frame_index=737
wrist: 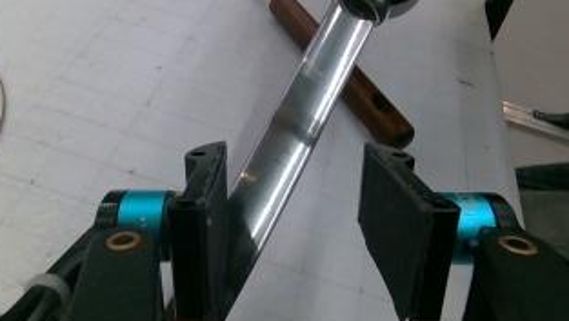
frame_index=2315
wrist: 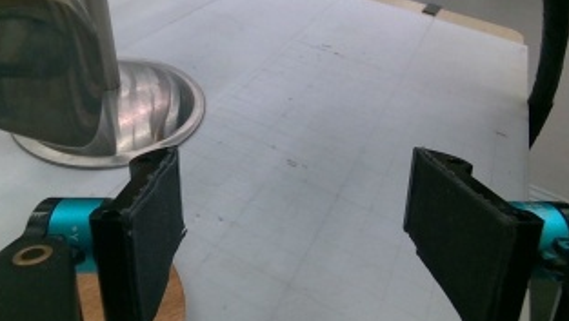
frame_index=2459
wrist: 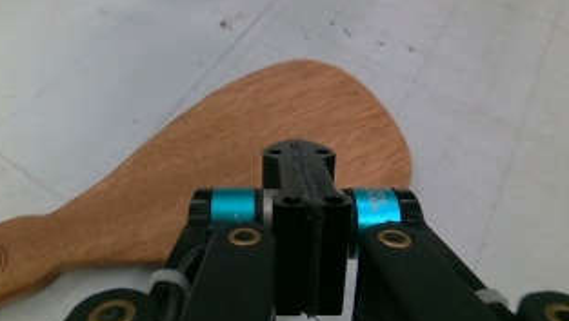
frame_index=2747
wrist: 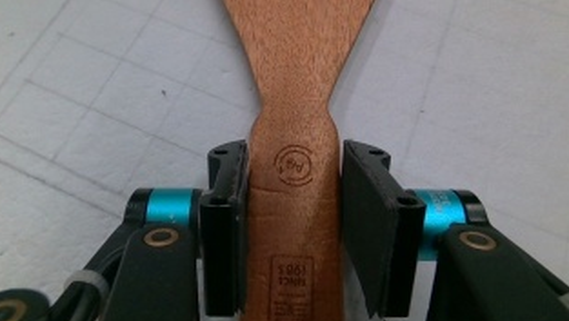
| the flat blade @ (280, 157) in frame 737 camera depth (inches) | 4.1 |
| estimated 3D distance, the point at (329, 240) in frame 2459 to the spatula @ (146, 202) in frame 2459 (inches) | 3.1 |
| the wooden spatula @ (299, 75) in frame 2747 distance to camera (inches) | 4.1 |
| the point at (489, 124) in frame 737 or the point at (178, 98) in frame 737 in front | point at (178, 98) in frame 737 |
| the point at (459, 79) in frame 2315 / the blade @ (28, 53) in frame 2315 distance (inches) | 15.4 |
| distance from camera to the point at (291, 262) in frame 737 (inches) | 6.4 |
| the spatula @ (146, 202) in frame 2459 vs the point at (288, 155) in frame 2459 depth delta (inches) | 1.6 |
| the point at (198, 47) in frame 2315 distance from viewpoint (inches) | 15.6 |
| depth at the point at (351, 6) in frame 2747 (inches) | 4.7 |
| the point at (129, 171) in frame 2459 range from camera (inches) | 5.3 |
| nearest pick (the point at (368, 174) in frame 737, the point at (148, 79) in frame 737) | point at (368, 174) in frame 737 |
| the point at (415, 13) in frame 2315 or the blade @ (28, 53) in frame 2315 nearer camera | blade @ (28, 53) in frame 2315 |
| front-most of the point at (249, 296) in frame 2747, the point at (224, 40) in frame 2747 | point at (249, 296) in frame 2747 |
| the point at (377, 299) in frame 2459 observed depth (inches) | 2.5 |
